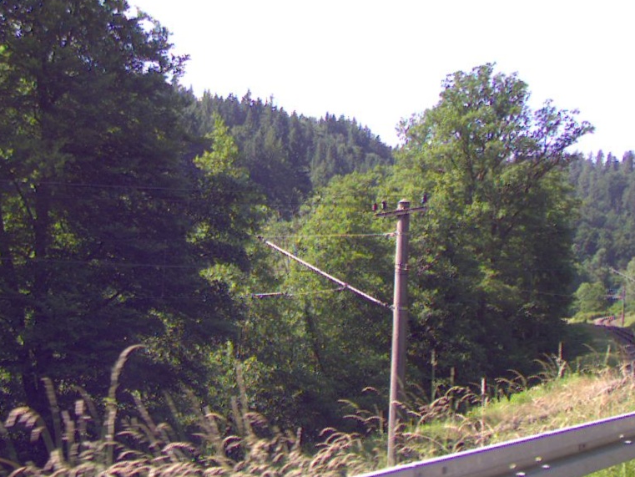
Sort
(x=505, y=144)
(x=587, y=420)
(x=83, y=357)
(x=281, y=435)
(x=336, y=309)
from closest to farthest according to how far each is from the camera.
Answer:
(x=587, y=420)
(x=83, y=357)
(x=281, y=435)
(x=336, y=309)
(x=505, y=144)

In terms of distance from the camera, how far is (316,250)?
5834 cm

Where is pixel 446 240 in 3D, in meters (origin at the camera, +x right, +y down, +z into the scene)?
(10.36, 0.20, 74.39)

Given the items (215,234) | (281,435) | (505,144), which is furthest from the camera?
(505,144)

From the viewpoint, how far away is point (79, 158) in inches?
1077

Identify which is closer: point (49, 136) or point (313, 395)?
point (49, 136)

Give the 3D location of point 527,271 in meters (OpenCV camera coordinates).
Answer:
(19.27, 3.13, 85.30)

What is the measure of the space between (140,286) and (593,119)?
208 feet

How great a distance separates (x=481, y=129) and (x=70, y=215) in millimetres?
60226

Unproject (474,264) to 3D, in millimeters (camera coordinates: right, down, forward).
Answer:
(12437, 2191, 73207)

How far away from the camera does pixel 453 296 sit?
77.0 m

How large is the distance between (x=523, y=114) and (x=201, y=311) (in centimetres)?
5568

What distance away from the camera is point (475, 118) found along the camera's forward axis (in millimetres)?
82828

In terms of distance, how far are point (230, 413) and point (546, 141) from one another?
5209 cm

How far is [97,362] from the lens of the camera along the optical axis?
27.2 metres

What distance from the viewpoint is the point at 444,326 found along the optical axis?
72.8 metres

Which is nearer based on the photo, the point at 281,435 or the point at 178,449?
the point at 178,449

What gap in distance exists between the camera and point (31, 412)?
1057 inches

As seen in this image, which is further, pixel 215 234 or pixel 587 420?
pixel 215 234

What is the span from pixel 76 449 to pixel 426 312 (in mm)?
48511

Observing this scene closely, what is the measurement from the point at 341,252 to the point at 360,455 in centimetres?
2923

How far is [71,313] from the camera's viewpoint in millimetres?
27937

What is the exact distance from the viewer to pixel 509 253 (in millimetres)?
85442
